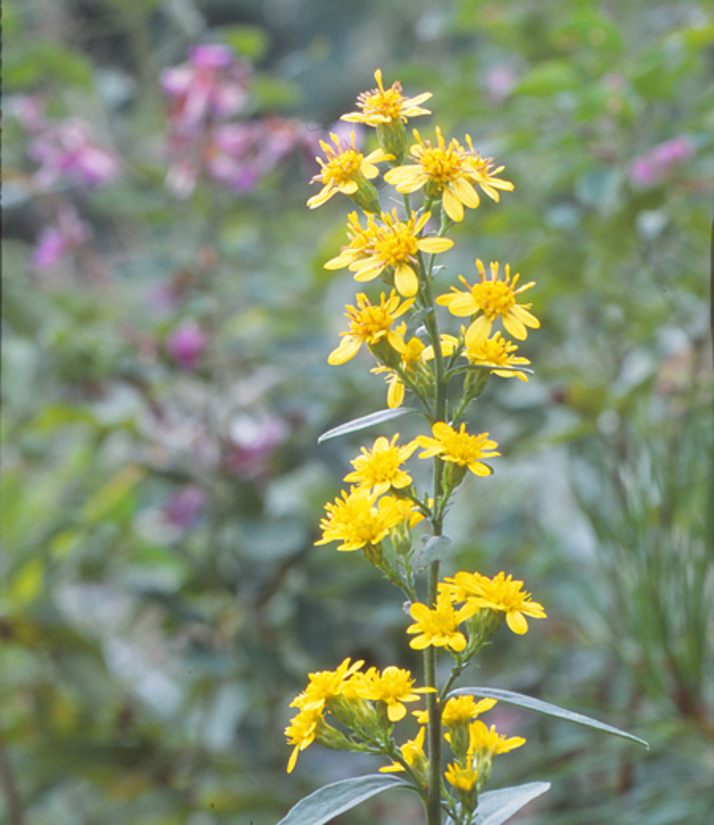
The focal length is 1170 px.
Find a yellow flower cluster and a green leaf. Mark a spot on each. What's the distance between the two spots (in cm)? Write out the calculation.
Yellow flower cluster: at (445, 440), depth ≈ 16.7 cm
Green leaf: at (543, 709), depth ≈ 16.1 cm
Offset across the image ≈ 3.9 cm
Depth offset = 16.7 - 16.1 = 0.6 cm
Straight-line distance = sqrt(offset across the image^2 + depth offset^2) = sqrt(3.9^2 + 0.6^2) = 3.9 cm
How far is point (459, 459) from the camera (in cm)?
16.8
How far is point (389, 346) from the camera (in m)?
0.176
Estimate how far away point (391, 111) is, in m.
0.176
